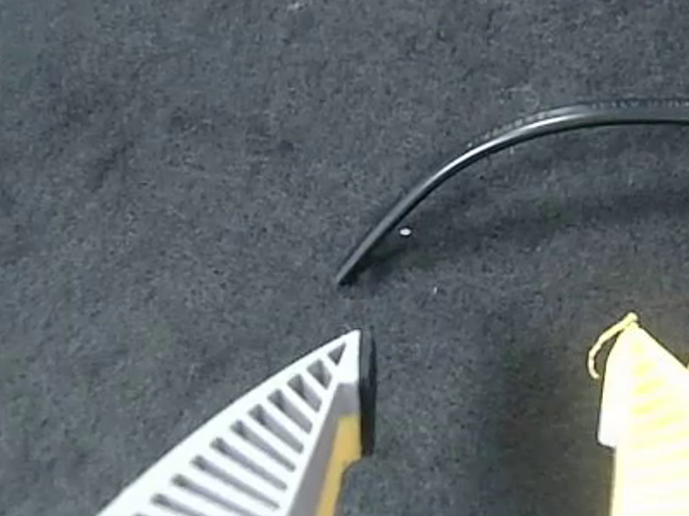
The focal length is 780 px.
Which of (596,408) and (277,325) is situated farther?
(277,325)

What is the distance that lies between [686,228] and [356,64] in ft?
0.258

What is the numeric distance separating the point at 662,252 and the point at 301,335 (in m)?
0.073

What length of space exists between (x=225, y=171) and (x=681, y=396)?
0.110m

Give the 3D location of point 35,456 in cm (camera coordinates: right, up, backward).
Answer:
(-6.5, -4.2, -17.3)

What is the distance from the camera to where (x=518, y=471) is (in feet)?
0.475

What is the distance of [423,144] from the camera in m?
0.166

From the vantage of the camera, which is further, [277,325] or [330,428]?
[277,325]

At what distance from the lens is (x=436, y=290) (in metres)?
0.157

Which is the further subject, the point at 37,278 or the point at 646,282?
the point at 37,278

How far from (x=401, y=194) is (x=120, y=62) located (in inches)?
3.11

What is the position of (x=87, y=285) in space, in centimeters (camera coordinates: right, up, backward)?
(-5.7, -0.6, -18.0)

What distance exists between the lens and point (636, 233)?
0.149m

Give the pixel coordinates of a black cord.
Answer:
[562,126]

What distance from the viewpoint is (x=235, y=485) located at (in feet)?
0.322

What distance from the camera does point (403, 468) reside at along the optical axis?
15.1cm

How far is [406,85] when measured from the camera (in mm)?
170

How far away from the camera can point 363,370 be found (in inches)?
4.80
